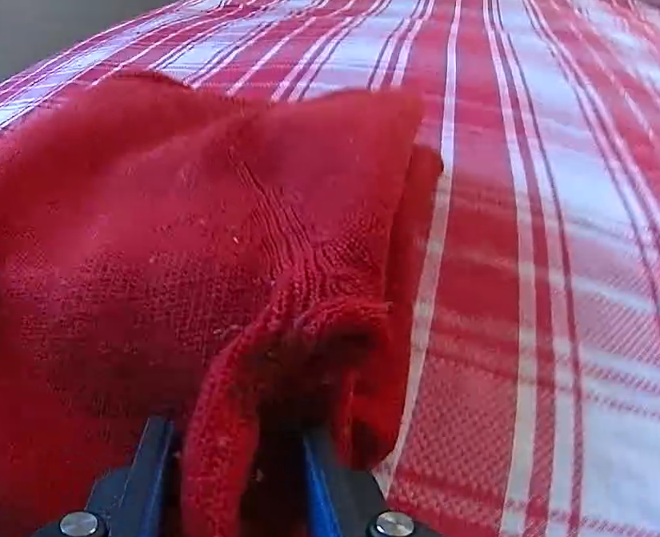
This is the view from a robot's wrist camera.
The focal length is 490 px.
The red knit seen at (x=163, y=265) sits 12 cm from the camera.
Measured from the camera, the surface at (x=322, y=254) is 12 cm away.
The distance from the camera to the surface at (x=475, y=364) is 16 cm.
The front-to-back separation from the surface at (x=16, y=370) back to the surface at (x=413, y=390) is 4 cm.
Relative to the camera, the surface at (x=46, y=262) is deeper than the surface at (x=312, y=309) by 3 cm.
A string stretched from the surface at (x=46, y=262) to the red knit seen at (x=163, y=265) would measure 5 cm.
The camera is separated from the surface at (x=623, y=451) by 13 cm.
